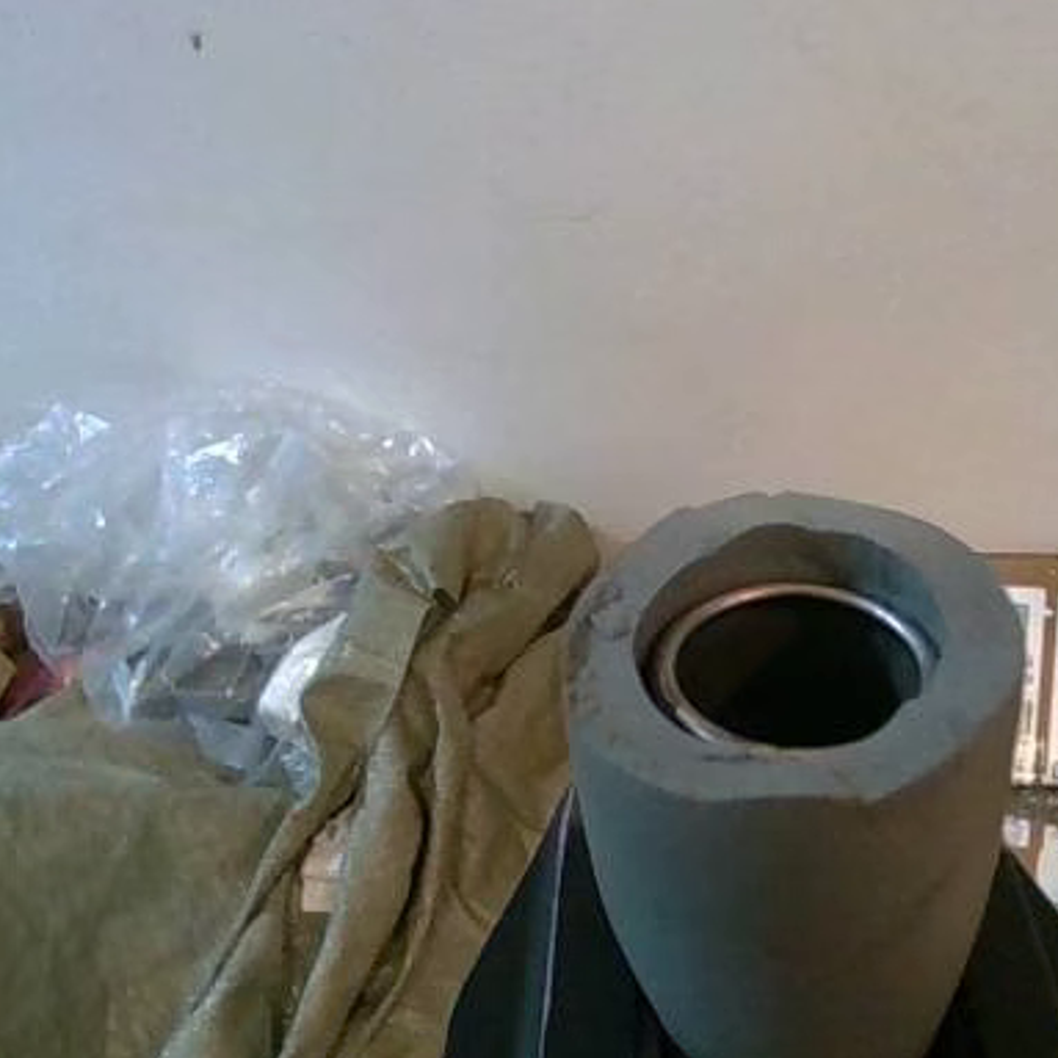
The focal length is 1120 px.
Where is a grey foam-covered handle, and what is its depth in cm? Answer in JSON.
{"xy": [796, 893], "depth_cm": 5.8}
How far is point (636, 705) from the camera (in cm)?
6.1
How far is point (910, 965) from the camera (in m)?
0.063
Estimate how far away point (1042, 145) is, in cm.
57.1
